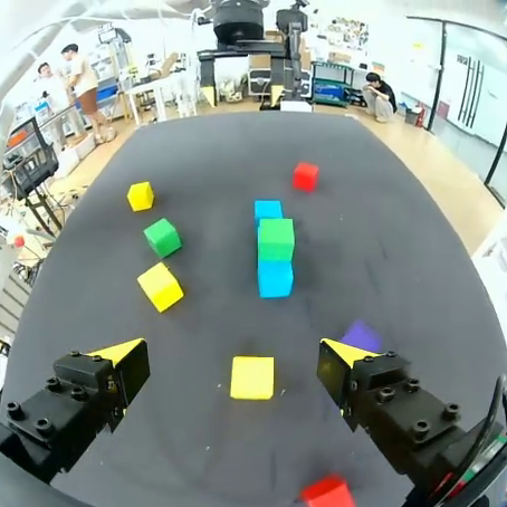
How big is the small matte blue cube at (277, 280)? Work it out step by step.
Actual size ≈ 3.2 cm
Opposite edges: (258, 280), (293, 280)
Size in the image = 293 − 258 = 35 px
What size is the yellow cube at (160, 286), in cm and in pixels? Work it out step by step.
Actual size ≈ 4.2 cm
Opposite edges: (149, 269), (173, 304)
Size in the image = √((173 − 149)² + (304 − 269)²) = 42 px
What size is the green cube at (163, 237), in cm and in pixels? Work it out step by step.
Actual size ≈ 3.4 cm
Opposite edges: (151, 246), (176, 229)
Size in the image = √((176 − 151)² + (246 − 229)²) = 30 px
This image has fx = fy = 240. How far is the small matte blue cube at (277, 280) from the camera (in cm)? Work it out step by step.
Distance = focal length × actual size ÷ size in the image = 240 × 3.2 ÷ 35 = 21.9 cm
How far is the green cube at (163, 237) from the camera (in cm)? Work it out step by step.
Distance = focal length × actual size ÷ size in the image = 240 × 3.4 ÷ 30 = 27.2 cm
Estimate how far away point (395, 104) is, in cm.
253.4
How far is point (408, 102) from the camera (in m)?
3.007
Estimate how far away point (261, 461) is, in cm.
13.6
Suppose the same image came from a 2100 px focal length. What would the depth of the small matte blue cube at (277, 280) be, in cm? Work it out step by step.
Distance = focal length × actual size ÷ size in the image = 2100 × 3.2 ÷ 35 = 192.0 cm
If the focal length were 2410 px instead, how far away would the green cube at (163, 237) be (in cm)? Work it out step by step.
Distance = focal length × actual size ÷ size in the image = 2410 × 3.4 ÷ 30 = 273.1 cm
